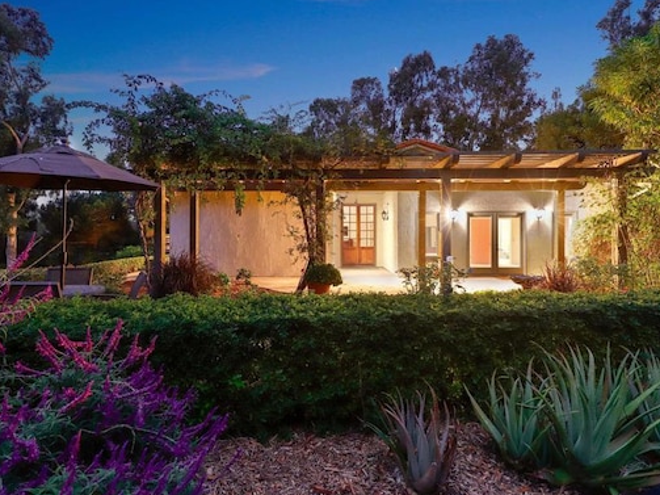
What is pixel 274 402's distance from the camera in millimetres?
2877

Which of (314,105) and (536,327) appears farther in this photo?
(314,105)

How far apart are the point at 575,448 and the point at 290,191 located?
24.0 feet

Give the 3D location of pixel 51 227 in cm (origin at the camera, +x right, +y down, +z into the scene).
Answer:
(-1112, -79, 1877)

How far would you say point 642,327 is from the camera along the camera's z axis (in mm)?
3438

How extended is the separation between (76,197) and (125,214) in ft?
6.52

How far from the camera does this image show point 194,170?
8489 mm

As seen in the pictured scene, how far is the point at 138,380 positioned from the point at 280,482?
2.94ft

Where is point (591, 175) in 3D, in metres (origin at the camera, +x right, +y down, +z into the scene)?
(5.14, -1.43, 9.66)

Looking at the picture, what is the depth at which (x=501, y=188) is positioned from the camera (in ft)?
42.7

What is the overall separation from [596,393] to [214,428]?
6.37 ft

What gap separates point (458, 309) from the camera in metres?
3.16

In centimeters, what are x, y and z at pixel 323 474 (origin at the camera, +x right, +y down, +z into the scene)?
(-4, 117, 251)

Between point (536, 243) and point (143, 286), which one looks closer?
point (143, 286)

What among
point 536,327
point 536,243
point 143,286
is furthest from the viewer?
point 536,243

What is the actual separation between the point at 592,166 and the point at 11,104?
1858cm

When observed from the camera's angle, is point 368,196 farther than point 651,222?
Yes

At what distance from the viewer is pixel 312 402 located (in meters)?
2.93

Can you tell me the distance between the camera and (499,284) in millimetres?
11856

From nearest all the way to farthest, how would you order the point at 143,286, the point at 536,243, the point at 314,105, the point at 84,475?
the point at 84,475 < the point at 143,286 < the point at 536,243 < the point at 314,105

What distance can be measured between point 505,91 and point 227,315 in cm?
2817

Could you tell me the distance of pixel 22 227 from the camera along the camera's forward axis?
1787cm

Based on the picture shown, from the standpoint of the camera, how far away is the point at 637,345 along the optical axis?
345 centimetres
